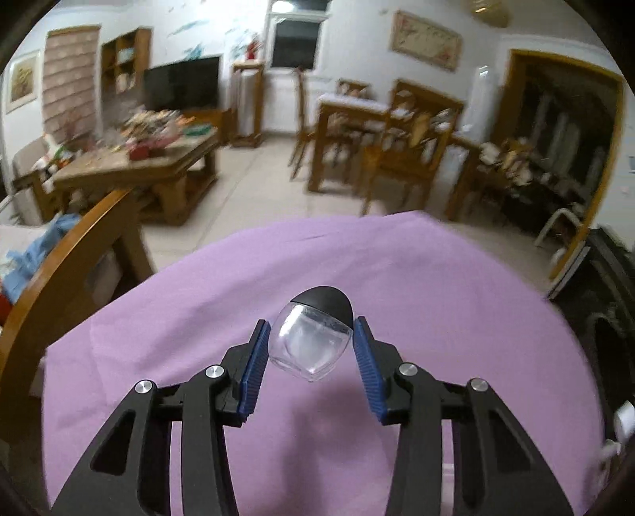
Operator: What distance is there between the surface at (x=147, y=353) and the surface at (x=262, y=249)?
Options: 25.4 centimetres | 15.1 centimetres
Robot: 15.1 centimetres
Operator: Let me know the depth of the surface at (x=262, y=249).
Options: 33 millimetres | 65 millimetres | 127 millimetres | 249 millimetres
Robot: 249 millimetres
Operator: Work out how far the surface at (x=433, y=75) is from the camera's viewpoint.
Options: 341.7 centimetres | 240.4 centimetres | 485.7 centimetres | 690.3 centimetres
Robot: 240.4 centimetres
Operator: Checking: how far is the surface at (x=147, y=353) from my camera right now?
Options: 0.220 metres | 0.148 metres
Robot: 0.148 metres
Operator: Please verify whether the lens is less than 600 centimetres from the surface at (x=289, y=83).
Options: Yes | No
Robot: Yes
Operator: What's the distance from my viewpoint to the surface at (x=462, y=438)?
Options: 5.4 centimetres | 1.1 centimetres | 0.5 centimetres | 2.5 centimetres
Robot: 5.4 centimetres
